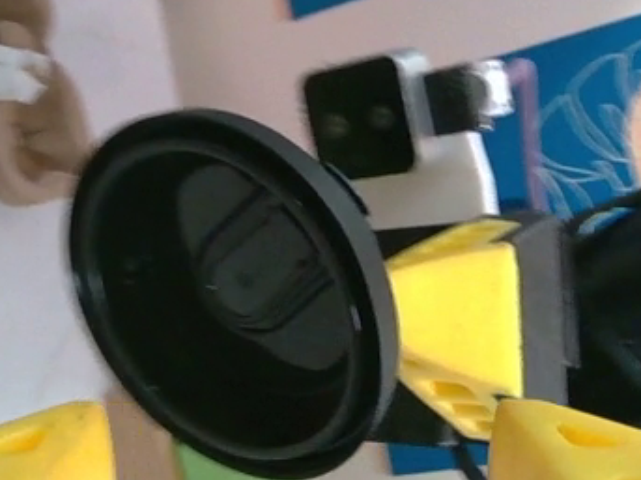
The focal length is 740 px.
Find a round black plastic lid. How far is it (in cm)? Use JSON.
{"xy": [232, 277], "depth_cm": 18.4}
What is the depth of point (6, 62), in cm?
27.7
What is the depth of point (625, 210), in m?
0.293
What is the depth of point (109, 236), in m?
0.183
